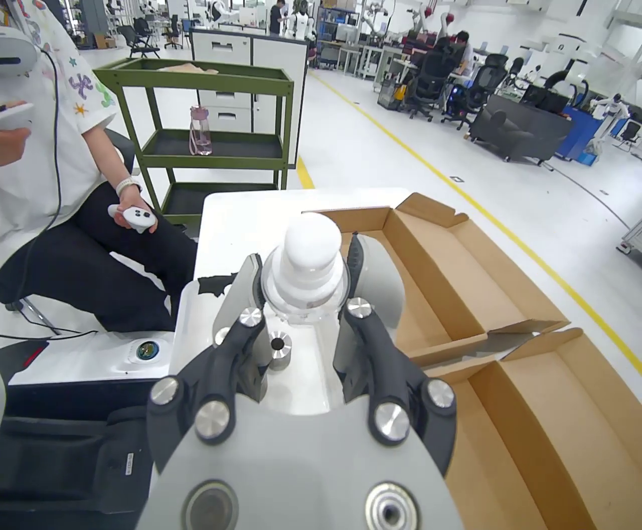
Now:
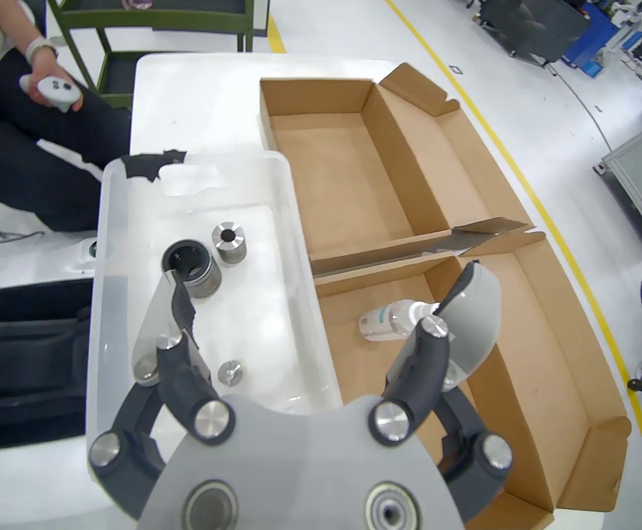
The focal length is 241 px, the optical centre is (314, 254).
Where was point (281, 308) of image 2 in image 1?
hidden
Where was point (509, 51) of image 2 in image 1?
[503, 158]
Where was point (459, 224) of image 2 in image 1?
[493, 327]
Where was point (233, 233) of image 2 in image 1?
[282, 341]
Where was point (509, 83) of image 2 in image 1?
[509, 184]
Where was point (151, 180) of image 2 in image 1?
[217, 296]
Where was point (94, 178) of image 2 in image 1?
[154, 285]
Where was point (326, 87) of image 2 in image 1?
[354, 214]
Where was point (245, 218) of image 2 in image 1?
[292, 328]
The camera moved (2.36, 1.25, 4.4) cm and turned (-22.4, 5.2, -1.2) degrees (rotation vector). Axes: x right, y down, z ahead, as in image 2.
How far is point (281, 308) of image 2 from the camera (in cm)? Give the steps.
Match in image 1: hidden, so can't triangulate
Depth ≈ 31.7 cm
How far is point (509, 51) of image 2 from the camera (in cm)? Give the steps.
Match in image 1: (503, 158)
Lens distortion: too large to triangulate
Depth ≈ 231.3 cm
